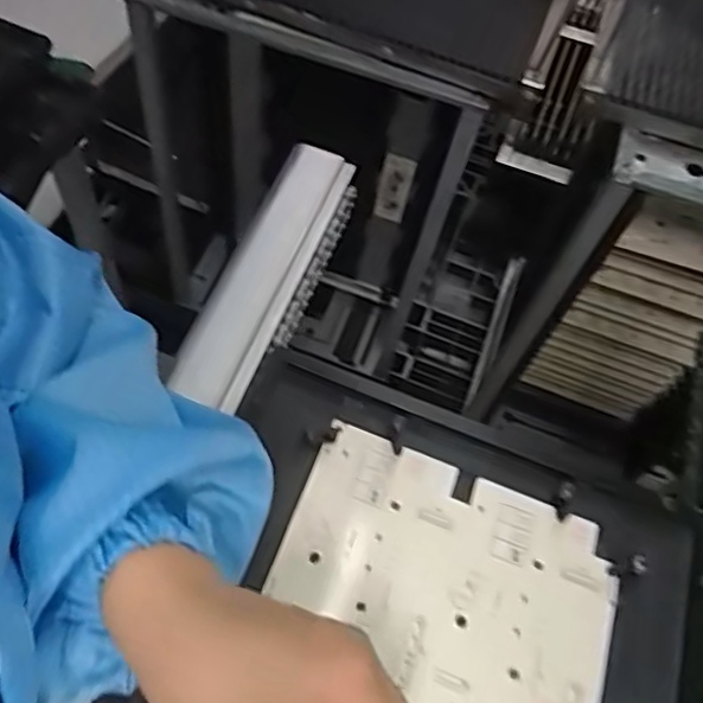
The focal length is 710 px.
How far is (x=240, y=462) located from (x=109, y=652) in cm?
9.6

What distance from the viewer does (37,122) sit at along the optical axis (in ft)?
1.99

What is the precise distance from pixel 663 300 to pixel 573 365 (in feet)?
0.69

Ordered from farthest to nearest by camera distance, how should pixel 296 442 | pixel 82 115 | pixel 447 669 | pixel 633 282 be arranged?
pixel 633 282, pixel 82 115, pixel 296 442, pixel 447 669

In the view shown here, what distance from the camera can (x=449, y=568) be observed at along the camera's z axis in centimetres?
39.0

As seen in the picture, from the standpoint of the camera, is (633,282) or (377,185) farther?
(377,185)

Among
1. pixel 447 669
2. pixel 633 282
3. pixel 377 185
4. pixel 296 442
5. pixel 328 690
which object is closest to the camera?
pixel 328 690

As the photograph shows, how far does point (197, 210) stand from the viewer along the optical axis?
1124 millimetres

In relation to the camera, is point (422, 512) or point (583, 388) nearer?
point (422, 512)

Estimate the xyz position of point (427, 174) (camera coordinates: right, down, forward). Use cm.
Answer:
(9.1, -21.6, 84.7)

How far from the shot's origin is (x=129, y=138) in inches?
41.44

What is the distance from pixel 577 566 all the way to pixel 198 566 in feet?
0.69

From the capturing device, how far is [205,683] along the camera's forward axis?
26.2cm

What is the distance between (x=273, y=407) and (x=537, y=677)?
0.20 meters

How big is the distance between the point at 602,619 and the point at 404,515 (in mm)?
113

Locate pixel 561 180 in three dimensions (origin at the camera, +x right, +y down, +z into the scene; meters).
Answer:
(0.314, -0.259, 1.063)

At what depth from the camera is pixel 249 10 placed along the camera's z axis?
60.9cm

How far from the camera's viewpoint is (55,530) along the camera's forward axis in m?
0.27

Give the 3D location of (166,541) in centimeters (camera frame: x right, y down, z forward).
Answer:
(-7.9, 8.0, 30.3)

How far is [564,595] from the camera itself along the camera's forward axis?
0.39m

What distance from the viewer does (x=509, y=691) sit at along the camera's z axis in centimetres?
36.6

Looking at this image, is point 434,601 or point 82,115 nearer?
point 434,601

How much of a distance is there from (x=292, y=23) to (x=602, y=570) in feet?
1.64
